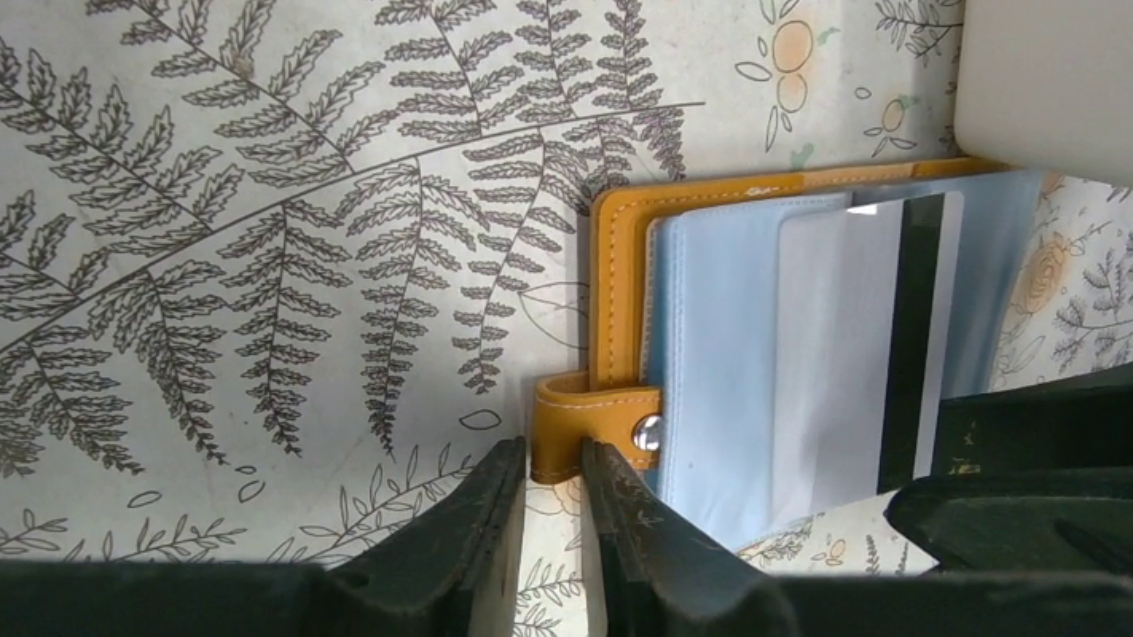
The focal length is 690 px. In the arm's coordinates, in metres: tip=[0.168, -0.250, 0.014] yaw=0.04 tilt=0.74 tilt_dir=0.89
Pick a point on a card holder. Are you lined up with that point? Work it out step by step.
Card holder: pixel (596, 403)
Going straight down, the gripper lands at: (554, 458)
Offset right in the image ≈ 0.008 m
Offset up in the image ≈ 0.013 m
Image right, in the arm's axes = (cos(yaw), sin(yaw)) = (cos(0.04), sin(0.04)) = (0.999, 0.040)
Image up, in the arm's axes = (-sin(yaw), cos(yaw)) = (-0.040, 0.999)
Move = offset right × image right + offset up × image up = 0.008 × (0.999, 0.040) + 0.013 × (-0.040, 0.999) = (0.007, 0.013) m
Target = tip + move = (0.168, -0.250) + (0.007, 0.013) = (0.175, -0.237) m
Length of the move = √(0.007² + 0.013²) = 0.015 m
Lined up (within 0.02 m)? 0.015 < 0.02, so yes
